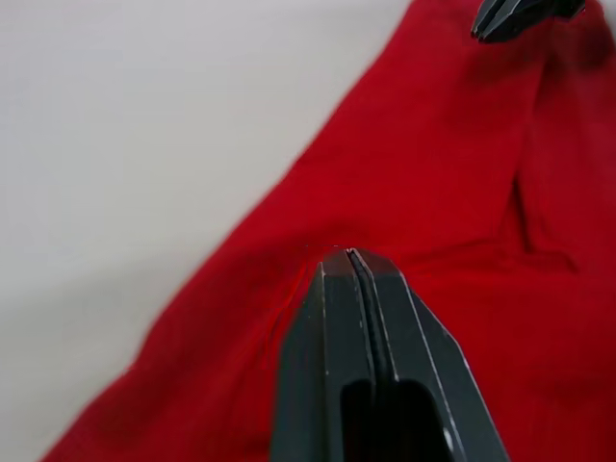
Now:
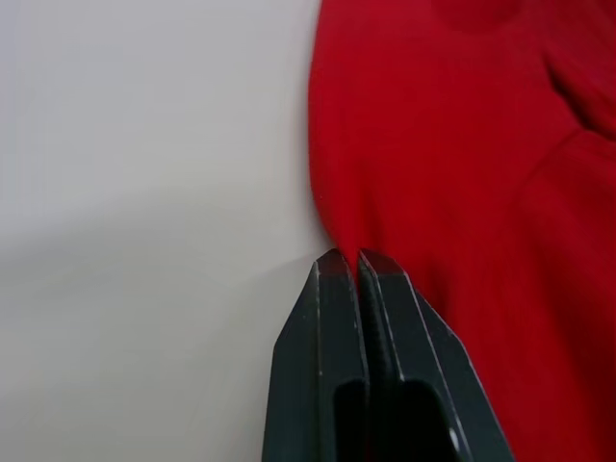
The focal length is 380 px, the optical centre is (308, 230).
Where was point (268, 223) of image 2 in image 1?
[226, 204]
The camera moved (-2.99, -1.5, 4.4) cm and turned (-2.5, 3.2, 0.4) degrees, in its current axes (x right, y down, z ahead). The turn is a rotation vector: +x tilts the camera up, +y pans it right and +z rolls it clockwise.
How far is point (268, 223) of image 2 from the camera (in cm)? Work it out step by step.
Same point in image 1: (226, 204)
Lens distortion: small
With the camera's turn undone = (226, 204) rotated by (2.5, -3.2, -0.4) degrees = (203, 187)
Disparity in x = 203 - 268 = -65 px
Pixels from centre = 203 - 308 = -105 px
Depth = (focal length * move right - pixels from centre * move ahead) / disparity = (380 * (-2.99) - (-105) * 4.4) / (-65) = (-1136.2 - (-462)) / (-65) = -674.2 / (-65) = 10.4 cm
